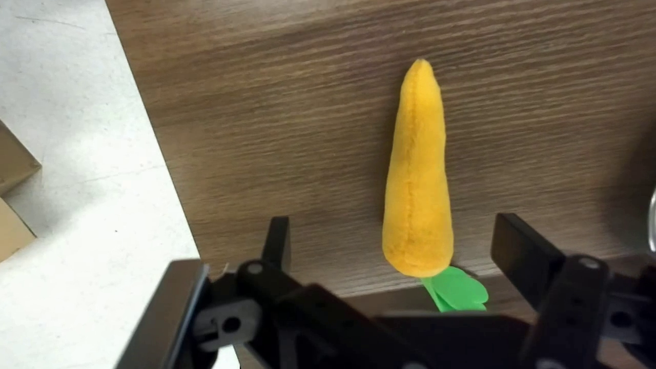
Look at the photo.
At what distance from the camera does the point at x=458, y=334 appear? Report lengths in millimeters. Its depth is about 91 mm.
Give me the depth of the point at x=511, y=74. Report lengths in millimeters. It's about 202 mm away.
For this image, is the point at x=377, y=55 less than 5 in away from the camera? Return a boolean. false
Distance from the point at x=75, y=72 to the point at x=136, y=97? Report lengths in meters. Approximately 0.159 m.
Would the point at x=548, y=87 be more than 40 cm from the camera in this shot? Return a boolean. false
